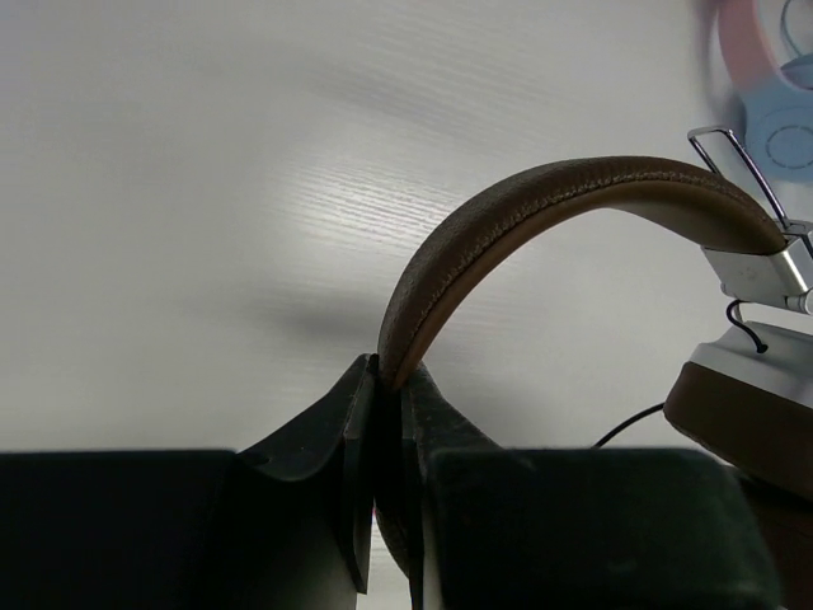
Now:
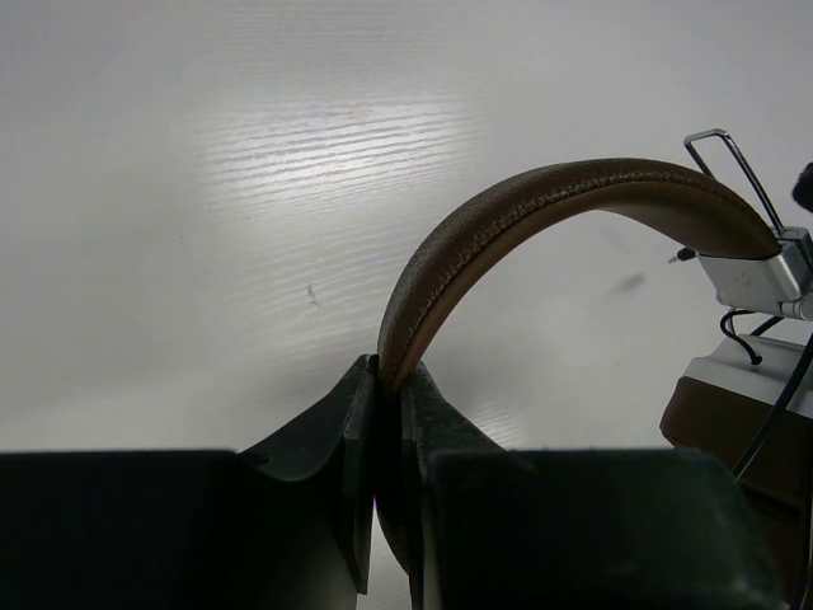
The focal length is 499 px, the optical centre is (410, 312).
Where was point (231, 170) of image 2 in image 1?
hidden
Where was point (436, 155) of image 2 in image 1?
[572, 333]
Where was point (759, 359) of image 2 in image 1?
moved
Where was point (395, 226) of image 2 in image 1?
[519, 384]
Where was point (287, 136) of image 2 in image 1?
hidden
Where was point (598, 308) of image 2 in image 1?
hidden
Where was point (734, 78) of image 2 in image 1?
out of view
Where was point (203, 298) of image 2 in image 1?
hidden
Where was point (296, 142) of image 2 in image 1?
hidden
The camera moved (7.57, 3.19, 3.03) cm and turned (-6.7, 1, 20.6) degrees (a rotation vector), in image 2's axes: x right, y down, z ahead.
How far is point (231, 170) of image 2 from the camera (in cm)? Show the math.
In image 1: hidden, so can't triangulate
Depth ≈ 25.0 cm
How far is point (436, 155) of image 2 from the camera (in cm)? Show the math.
In image 1: (572, 333)
Lens distortion: small
Without the rotation = (572, 333) rotated by (6.7, -1, -20.6) degrees = (551, 219)
Disparity in x = 551 − 436 = 115 px
Pixels from centre = 551 − 410 = 141 px
Depth = (focal length × move right − pixels from centre × move ahead) ÷ disparity = (499 × 7.57 − 141 × 3.03) ÷ 115 = (3777.43 − 427.23) ÷ 115 = 3350.2 ÷ 115 = 29.1 cm
